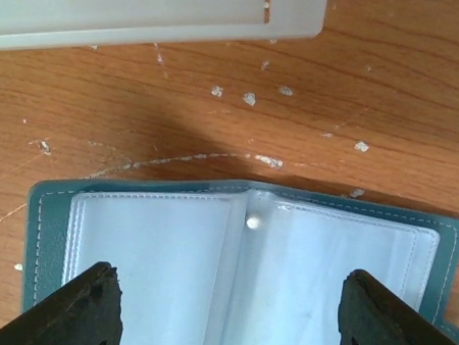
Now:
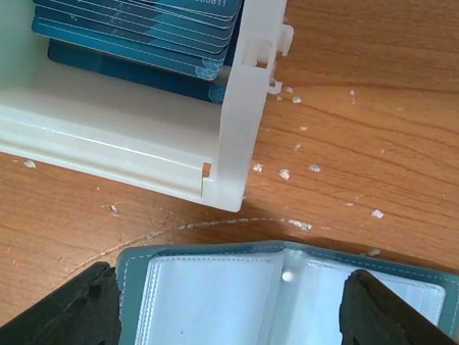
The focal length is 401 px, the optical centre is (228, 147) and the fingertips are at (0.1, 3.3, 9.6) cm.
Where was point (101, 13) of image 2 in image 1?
out of view
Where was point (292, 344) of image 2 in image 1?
[258, 301]
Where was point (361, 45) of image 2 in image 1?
out of view
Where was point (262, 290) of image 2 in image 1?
[219, 235]
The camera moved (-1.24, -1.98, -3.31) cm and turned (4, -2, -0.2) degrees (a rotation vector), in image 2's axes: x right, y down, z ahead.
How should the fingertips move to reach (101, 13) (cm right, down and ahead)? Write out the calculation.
Match in image 1: out of view, so can't triangulate
Depth ~ 16.3 cm
Right of the camera = (x - centre x) * depth / focal length = (101 - 228) * 16.3 / 401 = -5.2 cm
Down from the camera = (y - centre y) * depth / focal length = (13 - 147) * 16.3 / 401 = -5.4 cm
Offset = (right, down, depth) - fingertips = (-5.2, -5.4, 16.3) - (0.1, 3.3, 9.6) = (-5.3, -8.7, 6.7) cm
If I closed now, would that point be between the fingertips? no
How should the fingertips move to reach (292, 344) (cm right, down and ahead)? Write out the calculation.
Match in image 1: (258, 301)
Lens distortion: small
Without the rotation = (258, 301) rotated by (-4, 2, 0.2) degrees = (273, 335)
Disparity in x = 273 - 292 = -19 px
Pixels from centre = 273 - 228 = 45 px
Depth = (focal length * move right - pixels from centre * move ahead) / disparity = (401 * (-1.24) - 45 * (-3.31)) / (-19) = (-497.24 - (-148.95)) / (-19) = -348.29 / (-19) = 18.3 cm
Right of the camera = (x - centre x) * depth / focal length = (292 - 228) * 18.3 / 401 = 2.9 cm
Down from the camera = (y - centre y) * depth / focal length = (344 - 147) * 18.3 / 401 = 9.0 cm
Offset = (right, down, depth) - fingertips = (2.9, 9.0, 18.3) - (0.1, 3.3, 9.6) = (2.8, 5.7, 8.7) cm
If I closed now, would that point be between the fingertips? no
